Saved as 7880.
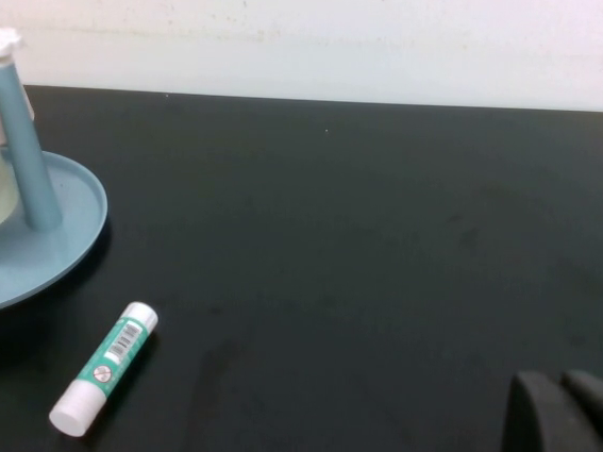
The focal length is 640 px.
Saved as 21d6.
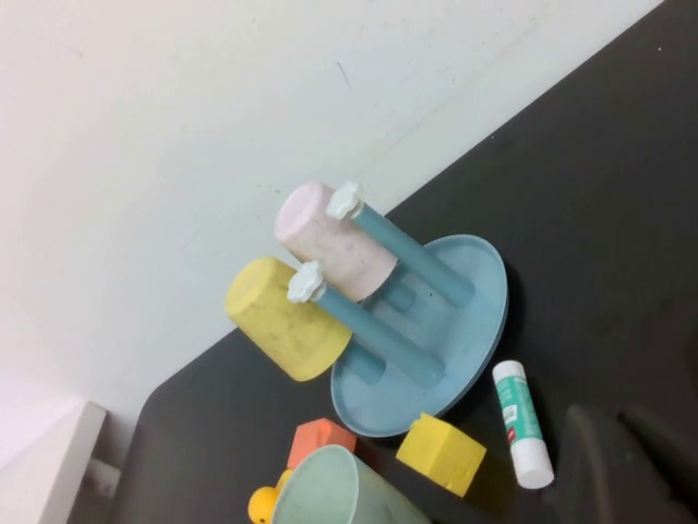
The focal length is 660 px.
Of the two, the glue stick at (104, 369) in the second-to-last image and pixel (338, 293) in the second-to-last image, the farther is pixel (338, 293) in the second-to-last image.
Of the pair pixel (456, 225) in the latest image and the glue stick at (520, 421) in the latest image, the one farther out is pixel (456, 225) in the latest image.
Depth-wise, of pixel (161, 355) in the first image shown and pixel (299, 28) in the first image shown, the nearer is pixel (161, 355) in the first image shown.
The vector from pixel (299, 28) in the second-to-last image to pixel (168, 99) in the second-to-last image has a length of 12.0 centimetres.
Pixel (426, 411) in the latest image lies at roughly 40.5 centimetres from the camera.
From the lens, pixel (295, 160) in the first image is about 46.6 centimetres away.
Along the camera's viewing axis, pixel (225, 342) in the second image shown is 68.4 centimetres out.
